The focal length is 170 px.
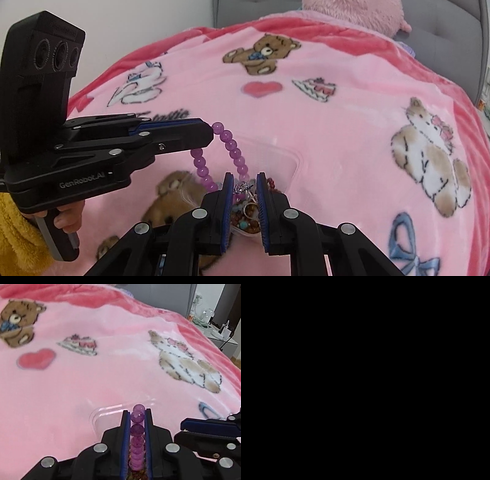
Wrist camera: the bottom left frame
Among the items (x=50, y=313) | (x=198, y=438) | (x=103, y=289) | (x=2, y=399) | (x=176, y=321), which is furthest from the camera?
(x=176, y=321)

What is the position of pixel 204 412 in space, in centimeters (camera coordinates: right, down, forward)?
(16.3, 6.3, 30.2)

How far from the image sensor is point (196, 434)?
124 mm

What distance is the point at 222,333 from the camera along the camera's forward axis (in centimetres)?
98.6

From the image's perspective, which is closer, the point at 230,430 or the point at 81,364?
the point at 230,430

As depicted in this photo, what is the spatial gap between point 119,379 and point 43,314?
0.987ft

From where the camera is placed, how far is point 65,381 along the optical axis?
28.5 cm

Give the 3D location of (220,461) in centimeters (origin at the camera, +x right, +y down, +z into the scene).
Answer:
(4.5, 3.7, 6.2)

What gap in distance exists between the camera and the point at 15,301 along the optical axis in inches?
15.66

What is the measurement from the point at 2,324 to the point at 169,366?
454 mm

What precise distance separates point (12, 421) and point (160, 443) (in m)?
0.21

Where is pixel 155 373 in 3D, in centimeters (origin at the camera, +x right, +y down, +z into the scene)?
(7.5, -1.8, 35.6)

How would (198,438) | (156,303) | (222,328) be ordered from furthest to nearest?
(222,328) > (156,303) > (198,438)

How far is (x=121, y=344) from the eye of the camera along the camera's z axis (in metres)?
0.43

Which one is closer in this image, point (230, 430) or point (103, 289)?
point (230, 430)

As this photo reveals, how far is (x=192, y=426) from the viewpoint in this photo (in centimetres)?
14.3

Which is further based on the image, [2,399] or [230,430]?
[2,399]

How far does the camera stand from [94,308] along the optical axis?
520 millimetres

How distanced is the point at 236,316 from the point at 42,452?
4.43m

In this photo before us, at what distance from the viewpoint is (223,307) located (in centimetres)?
314.2

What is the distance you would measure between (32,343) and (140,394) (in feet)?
0.86

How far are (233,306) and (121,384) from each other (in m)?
4.32

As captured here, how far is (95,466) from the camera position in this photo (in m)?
0.07
